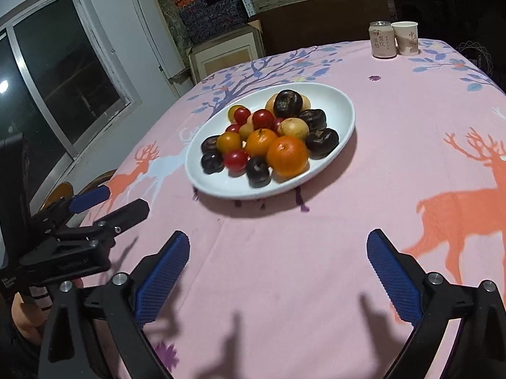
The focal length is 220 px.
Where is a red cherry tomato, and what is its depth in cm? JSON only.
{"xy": [262, 118], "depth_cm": 30.6}
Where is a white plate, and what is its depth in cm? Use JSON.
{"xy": [328, 99], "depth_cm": 33.3}
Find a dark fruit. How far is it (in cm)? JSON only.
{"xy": [288, 102], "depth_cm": 30.8}
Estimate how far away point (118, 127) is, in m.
1.14
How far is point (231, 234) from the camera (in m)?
0.24
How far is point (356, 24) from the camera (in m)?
1.06
